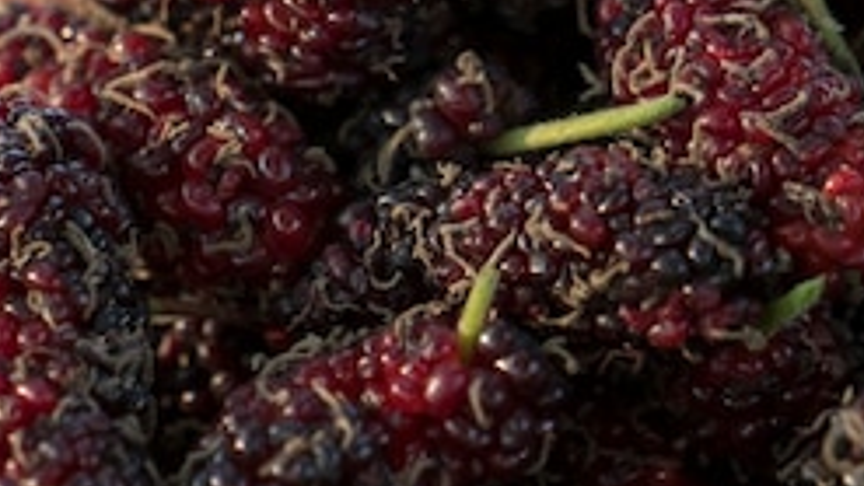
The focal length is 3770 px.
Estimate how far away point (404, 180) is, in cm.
25.4
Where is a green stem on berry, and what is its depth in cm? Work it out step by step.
Location: (585, 124)
Edge pixels: (484, 148), (687, 103)
Apparent size = sqrt((687 - 484)**2 + (148 - 103)**2) = 208 px
True size ~ 1.4 cm
Distance from the camera = focal length * true size / apparent size = 3770 * 1.4 / 208 = 25.4 cm
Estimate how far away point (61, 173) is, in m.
0.246
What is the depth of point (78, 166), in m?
0.248
